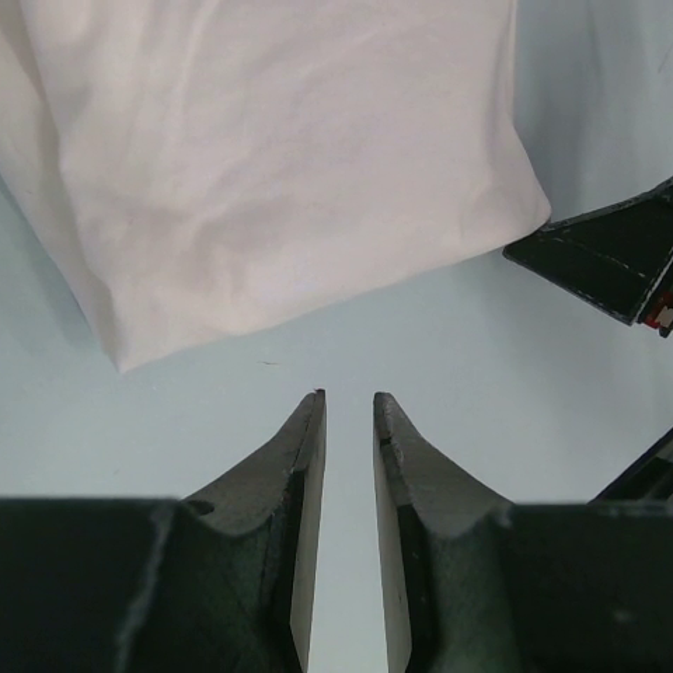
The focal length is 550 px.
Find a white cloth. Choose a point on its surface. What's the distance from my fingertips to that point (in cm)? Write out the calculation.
Where the fingertips would meet: pixel (347, 406), depth ≈ 14.9 cm
White cloth: pixel (265, 154), depth ≈ 21.1 cm
Ahead = object depth - fingertip depth = 21.1 - 14.9 = 6.2 cm
Right of the fingertips ≈ -3.2 cm
Down from the fingertips ≈ -9.0 cm
Total distance = √(ahead² + right² + down²) = √(6.2² + (-3.2)² + (-9.0)²) = 11.4 cm
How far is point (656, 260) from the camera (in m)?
0.268
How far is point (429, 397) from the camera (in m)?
0.340
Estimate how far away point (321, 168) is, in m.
0.219
